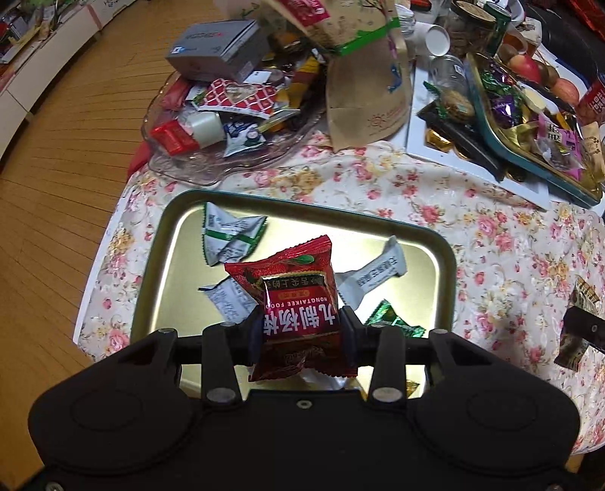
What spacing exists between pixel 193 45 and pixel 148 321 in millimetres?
352

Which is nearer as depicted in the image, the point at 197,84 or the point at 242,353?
the point at 242,353

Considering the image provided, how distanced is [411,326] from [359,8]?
0.34 meters

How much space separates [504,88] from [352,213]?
11.92 inches

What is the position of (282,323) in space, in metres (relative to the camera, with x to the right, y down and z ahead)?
(-0.011, 0.038, 0.134)

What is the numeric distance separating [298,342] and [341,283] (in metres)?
0.14

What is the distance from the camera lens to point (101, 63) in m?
0.97

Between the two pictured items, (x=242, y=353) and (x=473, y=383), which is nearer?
(x=473, y=383)

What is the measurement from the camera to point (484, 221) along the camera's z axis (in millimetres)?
302

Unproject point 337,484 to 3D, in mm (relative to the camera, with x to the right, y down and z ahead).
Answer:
(6, 42, 36)

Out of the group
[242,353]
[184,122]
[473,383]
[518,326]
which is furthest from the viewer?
[184,122]

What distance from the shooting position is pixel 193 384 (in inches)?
10.07

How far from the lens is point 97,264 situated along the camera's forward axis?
302mm

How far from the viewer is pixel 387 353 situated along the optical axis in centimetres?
8.1

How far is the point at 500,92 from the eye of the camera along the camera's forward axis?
27.0cm

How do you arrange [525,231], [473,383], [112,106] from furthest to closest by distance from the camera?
1. [112,106]
2. [525,231]
3. [473,383]

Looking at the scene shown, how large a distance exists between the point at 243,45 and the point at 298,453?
37.8 cm

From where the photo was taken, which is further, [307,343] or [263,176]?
[263,176]

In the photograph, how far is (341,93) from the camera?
26.9 centimetres

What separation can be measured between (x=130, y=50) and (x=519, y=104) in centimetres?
160.5

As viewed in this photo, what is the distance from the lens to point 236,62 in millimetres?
285

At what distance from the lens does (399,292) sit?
28.0cm

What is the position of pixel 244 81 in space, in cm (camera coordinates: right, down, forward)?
(-7.9, -21.4, 31.7)
